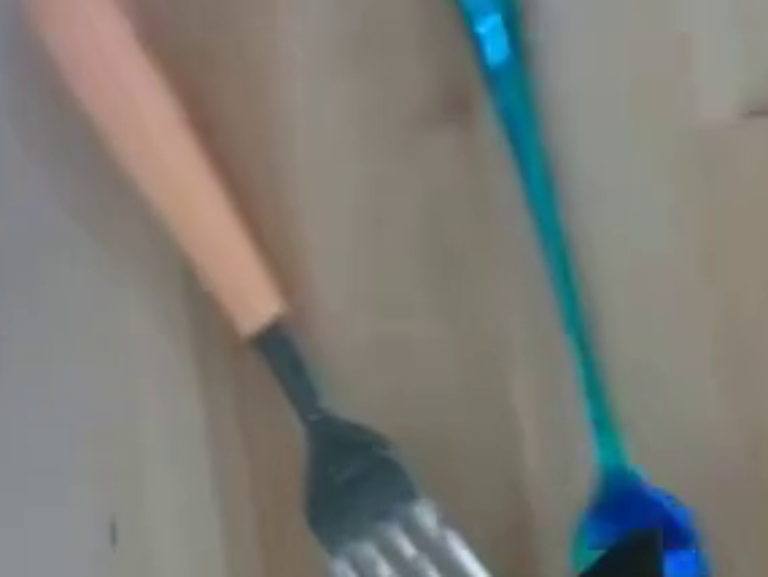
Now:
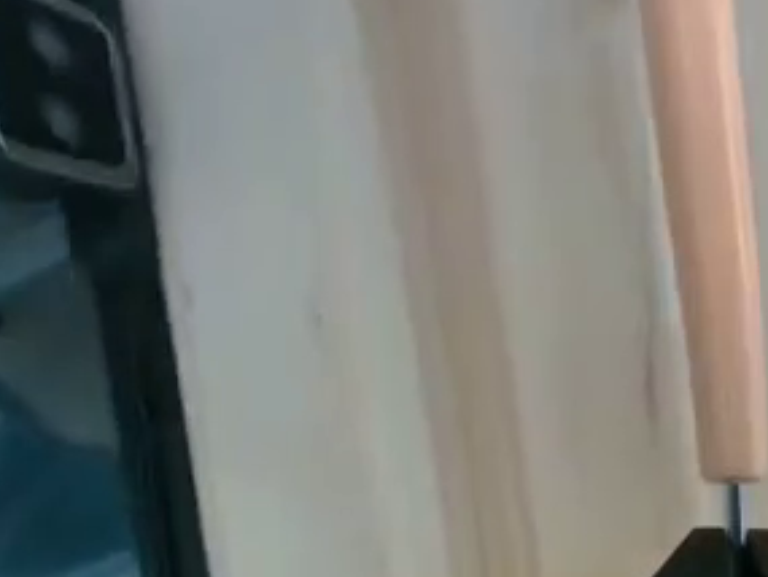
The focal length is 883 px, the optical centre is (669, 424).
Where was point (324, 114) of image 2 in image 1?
[125, 282]
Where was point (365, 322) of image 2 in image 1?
[168, 533]
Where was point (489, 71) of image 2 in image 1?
[310, 215]
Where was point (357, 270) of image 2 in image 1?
[159, 469]
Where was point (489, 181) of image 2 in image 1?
[312, 349]
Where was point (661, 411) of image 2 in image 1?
out of view
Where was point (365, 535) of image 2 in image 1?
out of view
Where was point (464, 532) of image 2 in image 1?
out of view
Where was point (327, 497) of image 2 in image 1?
out of view
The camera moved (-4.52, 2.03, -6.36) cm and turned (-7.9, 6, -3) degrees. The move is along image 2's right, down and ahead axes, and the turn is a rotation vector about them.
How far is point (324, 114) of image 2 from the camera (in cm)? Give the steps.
Same point in image 1: (125, 282)
Lens distortion: small
With the camera's turn undone = (125, 282) rotated by (7.9, -6, 3) degrees = (-23, 103)
Shift in x = -23 - 324 = -347 px
Pixels from centre = -23 - 669 = -692 px
Depth = (focal length · move right - pixels from centre · move ahead) / shift = (883 · (-4.52) - (-692) · (-6.36)) / (-347) = (-3991.16 - 4401.12) / (-347) = -8392.28 / (-347) = 24.2 cm
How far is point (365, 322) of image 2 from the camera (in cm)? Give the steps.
Same point in image 1: (168, 533)
Lens distortion: small
With the camera's turn undone = (168, 533) rotated by (7.9, -6, 3) degrees = (39, 383)
Shift in x = 39 - 365 = -326 px
Pixels from centre = 39 - 669 = -630 px
Depth = (focal length · move right - pixels from centre · move ahead) / shift = (883 · (-4.52) - (-630) · (-6.36)) / (-326) = (-3991.16 - 4006.8) / (-326) = -7997.96 / (-326) = 24.5 cm
